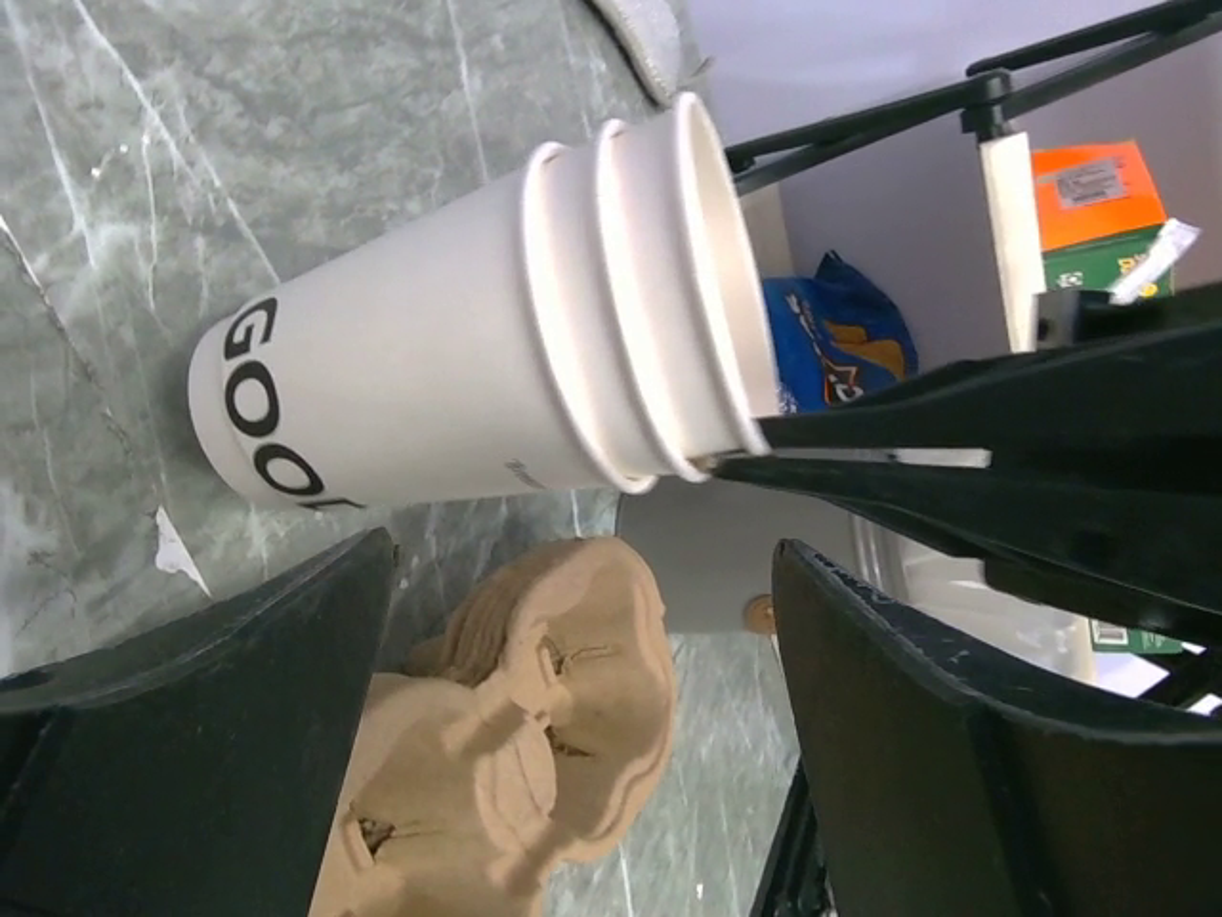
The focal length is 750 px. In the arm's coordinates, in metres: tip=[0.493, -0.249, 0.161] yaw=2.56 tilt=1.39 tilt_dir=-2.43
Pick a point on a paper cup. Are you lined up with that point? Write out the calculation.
Paper cup: at (388, 381)
Spot straight below the gripper: (193, 609)
Error right in the image ~ -0.020 m, after correcting for the viewing angle (in raw pixels, the point is right of the landing spot)
Error up in the image ~ 0.041 m
Image right, in the arm's axes = (cos(yaw), sin(yaw)) = (cos(2.56), sin(2.56)) = (-0.836, 0.549)
Image up, in the arm's axes = (-sin(yaw), cos(yaw)) = (-0.549, -0.836)
Move = error right * image right + error up * image up = -0.020 * (-0.836, 0.549) + 0.041 * (-0.549, -0.836) = (-0.006, -0.045) m
Goal = tip + move = (0.493, -0.249) + (-0.006, -0.045) = (0.487, -0.294) m
Length of the move = sqrt((-0.006)**2 + (-0.045)**2) = 0.045 m
Lined up (within 0.02 m)? 0.045 >= 0.02, so no
